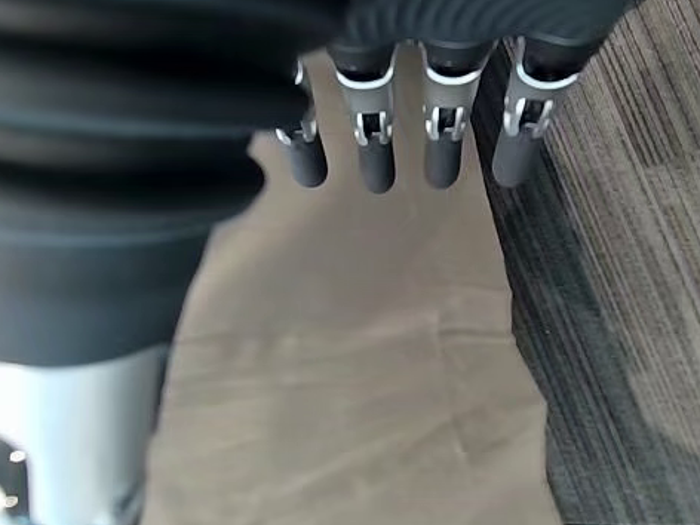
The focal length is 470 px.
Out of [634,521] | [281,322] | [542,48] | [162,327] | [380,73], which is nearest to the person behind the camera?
[162,327]

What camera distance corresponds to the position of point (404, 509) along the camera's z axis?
1.238 ft

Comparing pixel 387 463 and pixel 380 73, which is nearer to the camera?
pixel 380 73

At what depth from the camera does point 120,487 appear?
89 mm

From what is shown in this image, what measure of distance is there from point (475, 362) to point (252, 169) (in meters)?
0.435

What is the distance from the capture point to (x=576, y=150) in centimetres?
60.2

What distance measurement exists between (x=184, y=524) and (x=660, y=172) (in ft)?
1.988

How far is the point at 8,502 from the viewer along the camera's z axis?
0.086m

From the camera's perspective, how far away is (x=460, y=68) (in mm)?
126

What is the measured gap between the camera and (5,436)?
7.3 centimetres

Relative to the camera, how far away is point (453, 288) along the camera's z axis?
481 mm

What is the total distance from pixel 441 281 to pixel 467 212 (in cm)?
11.3

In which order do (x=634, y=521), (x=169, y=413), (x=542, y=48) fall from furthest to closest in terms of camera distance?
1. (x=634, y=521)
2. (x=169, y=413)
3. (x=542, y=48)

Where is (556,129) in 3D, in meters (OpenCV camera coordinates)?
(0.277, -0.178, 0.613)

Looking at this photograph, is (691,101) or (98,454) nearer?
(98,454)

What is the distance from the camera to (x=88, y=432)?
8.0 centimetres

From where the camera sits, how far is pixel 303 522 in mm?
336

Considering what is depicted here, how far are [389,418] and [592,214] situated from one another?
401 millimetres

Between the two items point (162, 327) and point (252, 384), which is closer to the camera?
point (162, 327)

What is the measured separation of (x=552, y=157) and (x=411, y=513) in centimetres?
47.9

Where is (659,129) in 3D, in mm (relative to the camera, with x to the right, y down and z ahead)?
(372, -160, 545)

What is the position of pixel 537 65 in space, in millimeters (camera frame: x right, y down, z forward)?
(45, -47, 110)

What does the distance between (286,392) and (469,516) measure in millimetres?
202
